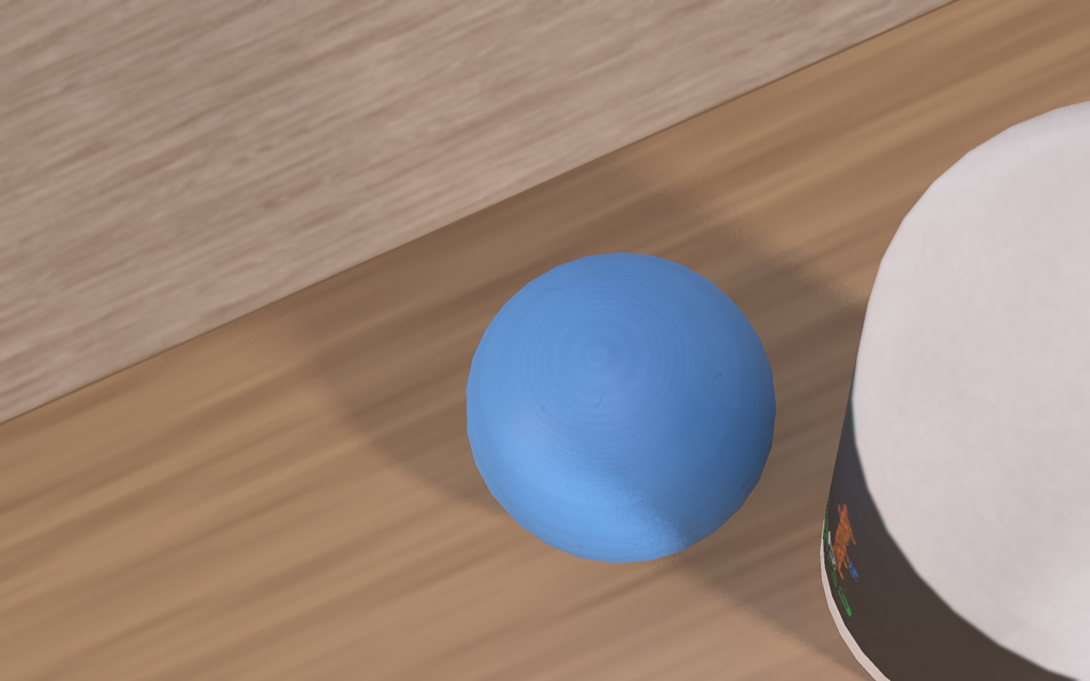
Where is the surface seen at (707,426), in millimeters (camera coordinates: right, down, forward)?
(26, 14, 191)

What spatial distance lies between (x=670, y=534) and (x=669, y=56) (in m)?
1.204

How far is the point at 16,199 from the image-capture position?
143.6 centimetres

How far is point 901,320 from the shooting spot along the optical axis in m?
0.117

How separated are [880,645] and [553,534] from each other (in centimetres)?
5.6

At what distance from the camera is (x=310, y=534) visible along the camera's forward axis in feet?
0.815

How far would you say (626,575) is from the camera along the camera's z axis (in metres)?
0.234

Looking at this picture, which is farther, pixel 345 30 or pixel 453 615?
pixel 345 30

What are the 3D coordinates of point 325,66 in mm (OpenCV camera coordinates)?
(-266, -333, 1423)

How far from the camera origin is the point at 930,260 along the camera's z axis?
0.115 metres

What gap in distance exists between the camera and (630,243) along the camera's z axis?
0.259 metres

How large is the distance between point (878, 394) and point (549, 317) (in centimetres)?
8.6

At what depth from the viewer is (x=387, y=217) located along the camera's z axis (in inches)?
52.51

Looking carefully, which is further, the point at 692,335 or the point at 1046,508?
the point at 692,335

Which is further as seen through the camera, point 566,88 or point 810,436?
point 566,88

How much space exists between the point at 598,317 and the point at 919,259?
0.081 meters

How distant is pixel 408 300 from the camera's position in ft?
0.866
